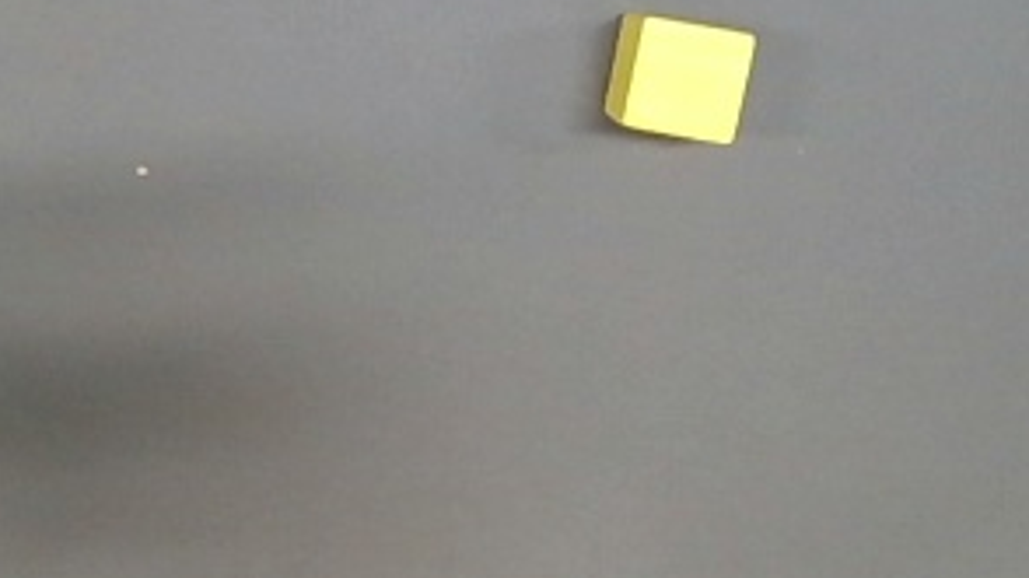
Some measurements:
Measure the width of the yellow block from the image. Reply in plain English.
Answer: The yellow block: about 5.7 centimetres.
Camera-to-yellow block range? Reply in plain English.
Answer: Around 58.8 centimetres.
